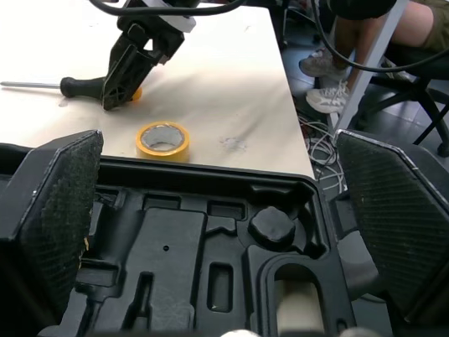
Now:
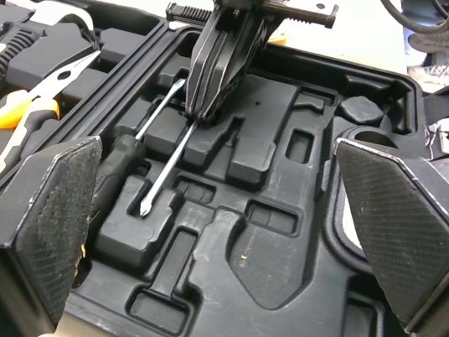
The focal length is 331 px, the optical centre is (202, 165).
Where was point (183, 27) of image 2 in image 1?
hidden
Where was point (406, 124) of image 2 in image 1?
[319, 238]
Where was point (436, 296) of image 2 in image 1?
on the gripper
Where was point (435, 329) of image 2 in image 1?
on the gripper
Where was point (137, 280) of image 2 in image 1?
out of view
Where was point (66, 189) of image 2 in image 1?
on the gripper
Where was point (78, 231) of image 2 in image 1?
on the gripper
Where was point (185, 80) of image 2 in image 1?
hidden
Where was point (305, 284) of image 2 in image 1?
out of view
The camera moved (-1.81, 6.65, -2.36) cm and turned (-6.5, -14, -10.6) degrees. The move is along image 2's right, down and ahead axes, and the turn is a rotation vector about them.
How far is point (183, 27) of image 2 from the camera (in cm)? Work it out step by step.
Match in image 1: hidden, so can't triangulate
Depth ≈ 26.3 cm
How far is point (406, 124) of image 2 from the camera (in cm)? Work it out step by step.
Match in image 1: (319, 238)
Lens distortion: small
Corrected for the turn = (319, 238) rotated by (6.5, 14, 10.6) degrees = (402, 236)
Shift in y = 236 − 124 = 112 px
Pixels from centre = 236 − 165 = 71 px
Depth = (focal length × move down − pixels from centre × move ahead) ÷ shift = (331 × 6.65 − 71 × (-2.36)) ÷ 112 = (2201.15 − (-167.56)) ÷ 112 = 2368.71 ÷ 112 = 21.1 cm
